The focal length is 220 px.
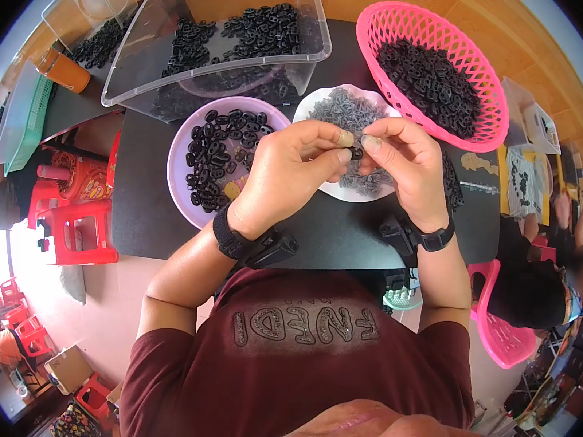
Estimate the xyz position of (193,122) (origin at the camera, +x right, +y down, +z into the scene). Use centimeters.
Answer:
(-13.5, -13.5, 26.9)

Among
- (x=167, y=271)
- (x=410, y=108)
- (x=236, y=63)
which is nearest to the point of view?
(x=236, y=63)

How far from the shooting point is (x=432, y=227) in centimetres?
21.3

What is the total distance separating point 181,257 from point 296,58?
25.9cm

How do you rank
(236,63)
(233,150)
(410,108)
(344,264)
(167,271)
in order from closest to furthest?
(236,63) → (410,108) → (167,271) → (233,150) → (344,264)

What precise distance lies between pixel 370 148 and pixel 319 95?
0.515ft

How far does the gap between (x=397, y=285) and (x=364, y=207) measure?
0.485 m

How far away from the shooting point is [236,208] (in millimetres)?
217

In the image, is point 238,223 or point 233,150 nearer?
point 238,223

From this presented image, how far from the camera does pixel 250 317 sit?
0.781ft

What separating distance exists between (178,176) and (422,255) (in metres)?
0.366

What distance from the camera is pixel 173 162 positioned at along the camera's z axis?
279mm

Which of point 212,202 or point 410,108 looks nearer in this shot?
point 410,108

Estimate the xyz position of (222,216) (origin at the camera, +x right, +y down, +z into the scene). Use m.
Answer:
(-0.071, -0.002, 0.224)

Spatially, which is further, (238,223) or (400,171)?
(238,223)

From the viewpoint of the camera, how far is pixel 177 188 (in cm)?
28.8

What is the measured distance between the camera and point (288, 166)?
0.192 m

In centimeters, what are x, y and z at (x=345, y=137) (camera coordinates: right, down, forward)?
(5.3, -8.0, 20.5)

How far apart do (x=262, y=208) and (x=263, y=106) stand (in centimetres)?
14.8

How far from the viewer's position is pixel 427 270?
0.894 ft

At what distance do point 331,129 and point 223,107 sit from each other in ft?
0.526

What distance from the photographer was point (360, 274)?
41.8 centimetres

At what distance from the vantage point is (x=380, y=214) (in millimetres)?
309
